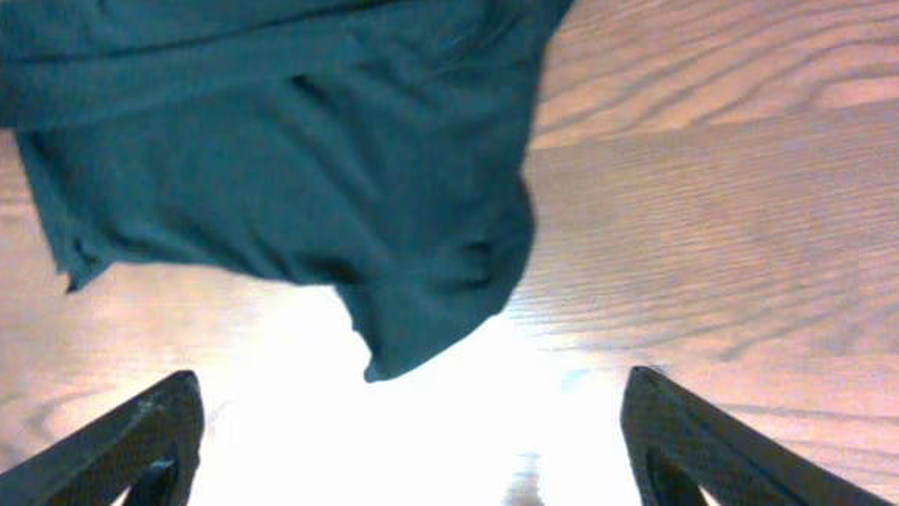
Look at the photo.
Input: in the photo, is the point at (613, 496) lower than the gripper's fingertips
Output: yes
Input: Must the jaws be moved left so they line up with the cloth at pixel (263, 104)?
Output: yes
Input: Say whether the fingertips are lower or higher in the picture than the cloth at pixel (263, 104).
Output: lower
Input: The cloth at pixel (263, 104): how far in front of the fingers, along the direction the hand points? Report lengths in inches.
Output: 14.9
